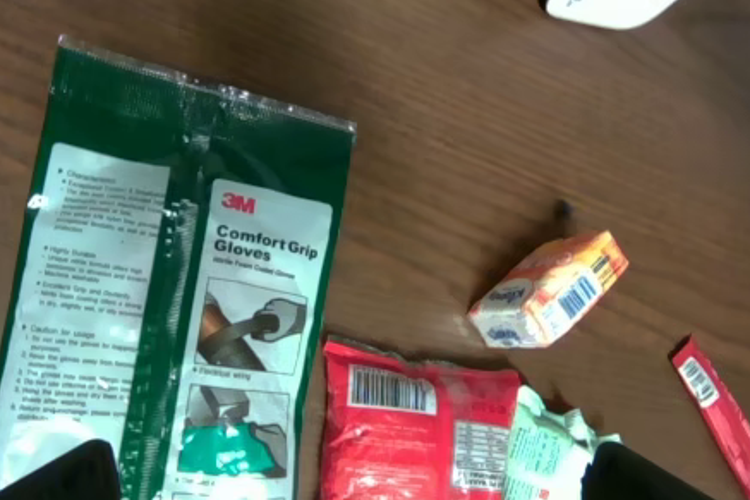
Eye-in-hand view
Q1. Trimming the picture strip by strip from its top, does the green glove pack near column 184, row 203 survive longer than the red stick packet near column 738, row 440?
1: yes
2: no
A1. 2

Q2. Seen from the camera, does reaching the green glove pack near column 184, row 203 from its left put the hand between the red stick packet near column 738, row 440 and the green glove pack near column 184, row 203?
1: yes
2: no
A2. 2

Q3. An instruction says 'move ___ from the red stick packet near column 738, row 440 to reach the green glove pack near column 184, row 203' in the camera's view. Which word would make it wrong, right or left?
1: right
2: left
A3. 1

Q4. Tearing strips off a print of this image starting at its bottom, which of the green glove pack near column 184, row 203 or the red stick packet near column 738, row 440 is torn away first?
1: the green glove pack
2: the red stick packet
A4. 2

